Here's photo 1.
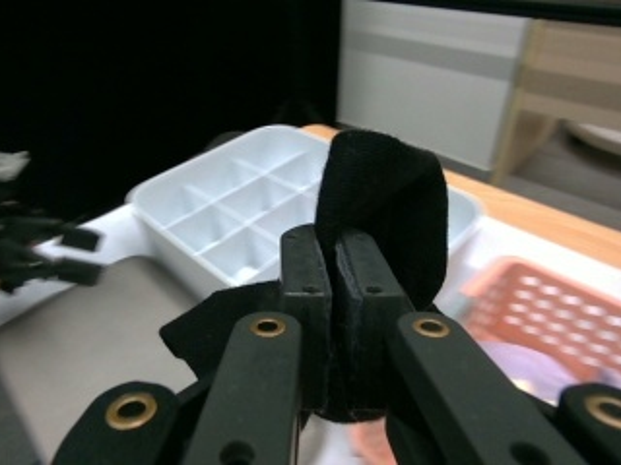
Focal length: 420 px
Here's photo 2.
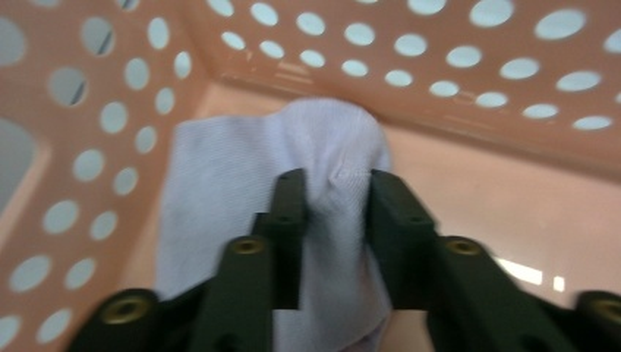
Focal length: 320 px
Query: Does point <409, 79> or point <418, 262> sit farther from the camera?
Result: Point <409, 79>.
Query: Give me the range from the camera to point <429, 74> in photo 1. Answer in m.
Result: 1.542 meters.
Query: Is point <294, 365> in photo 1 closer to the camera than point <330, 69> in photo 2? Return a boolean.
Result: True
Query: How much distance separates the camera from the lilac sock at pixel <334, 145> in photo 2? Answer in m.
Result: 0.089 meters.
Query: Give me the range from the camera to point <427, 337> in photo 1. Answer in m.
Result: 0.066 meters.
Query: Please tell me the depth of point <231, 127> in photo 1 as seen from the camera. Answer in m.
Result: 1.474 meters.
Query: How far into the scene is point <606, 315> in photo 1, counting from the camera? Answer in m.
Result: 0.314 meters.
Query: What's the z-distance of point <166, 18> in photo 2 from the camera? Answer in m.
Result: 0.098 meters.
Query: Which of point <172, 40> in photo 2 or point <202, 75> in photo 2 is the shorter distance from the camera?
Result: Point <172, 40> in photo 2.
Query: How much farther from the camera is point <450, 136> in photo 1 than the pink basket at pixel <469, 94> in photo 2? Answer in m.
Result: 1.521 meters.
